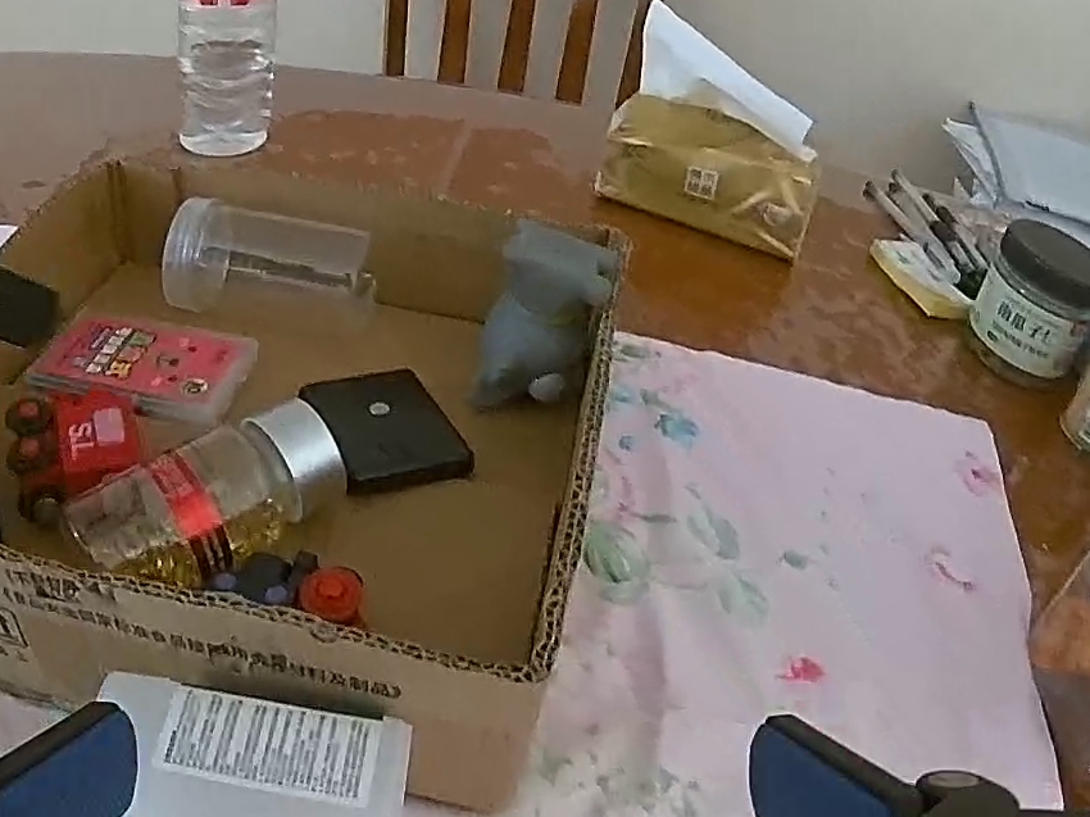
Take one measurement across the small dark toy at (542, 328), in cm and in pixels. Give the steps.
Actual size ≈ 6.7 cm
Edge pixels: (523, 396), (569, 234)
Apparent size = √((569 - 523)² + (396 - 234)²) = 168 px
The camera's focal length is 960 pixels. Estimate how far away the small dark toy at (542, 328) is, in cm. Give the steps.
Depth = focal length · actual size / apparent size = 960 · 6.7 / 168 = 38.3 cm
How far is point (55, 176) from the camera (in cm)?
55.3
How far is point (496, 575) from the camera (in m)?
0.33
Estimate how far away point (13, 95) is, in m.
0.65
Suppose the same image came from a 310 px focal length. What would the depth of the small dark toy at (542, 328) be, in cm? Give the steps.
Depth = focal length · actual size / apparent size = 310 · 6.7 / 168 = 12.4 cm
